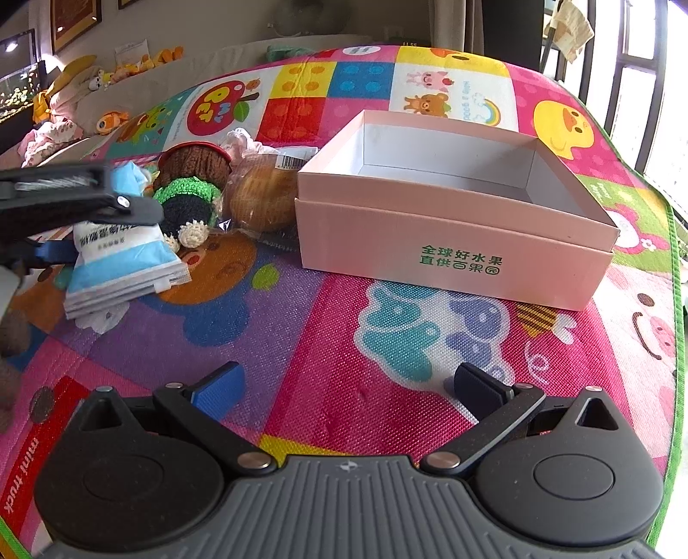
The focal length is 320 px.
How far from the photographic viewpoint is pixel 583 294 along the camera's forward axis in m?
0.172

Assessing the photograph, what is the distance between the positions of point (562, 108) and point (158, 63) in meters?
1.711

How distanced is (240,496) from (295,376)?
110 millimetres

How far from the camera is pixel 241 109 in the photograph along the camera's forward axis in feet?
1.521

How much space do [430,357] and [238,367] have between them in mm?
96

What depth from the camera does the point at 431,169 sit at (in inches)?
13.18

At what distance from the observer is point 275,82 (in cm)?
46.1

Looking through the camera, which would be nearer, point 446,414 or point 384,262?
point 446,414

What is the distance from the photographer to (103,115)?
3.569 ft

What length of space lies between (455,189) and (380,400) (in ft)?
0.376

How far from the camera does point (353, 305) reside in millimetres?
191

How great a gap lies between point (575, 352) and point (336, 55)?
0.581m

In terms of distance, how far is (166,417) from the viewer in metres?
0.072

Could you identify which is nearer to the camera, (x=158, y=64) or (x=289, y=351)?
(x=289, y=351)

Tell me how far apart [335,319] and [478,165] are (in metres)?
0.257

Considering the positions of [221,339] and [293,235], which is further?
[293,235]

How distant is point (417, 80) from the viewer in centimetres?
42.5

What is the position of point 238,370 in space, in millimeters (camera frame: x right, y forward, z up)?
(-46, 126, -34)

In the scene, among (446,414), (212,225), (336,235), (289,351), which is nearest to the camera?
(446,414)

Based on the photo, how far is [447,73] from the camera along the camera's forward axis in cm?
42.2

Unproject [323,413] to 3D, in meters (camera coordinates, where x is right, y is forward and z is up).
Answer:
(-0.012, 0.140, -0.057)

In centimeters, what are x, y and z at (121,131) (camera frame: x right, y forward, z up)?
(-52.3, 52.5, 36.2)

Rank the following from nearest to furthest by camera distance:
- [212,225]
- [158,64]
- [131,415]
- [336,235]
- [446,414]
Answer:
[131,415] → [446,414] → [336,235] → [212,225] → [158,64]
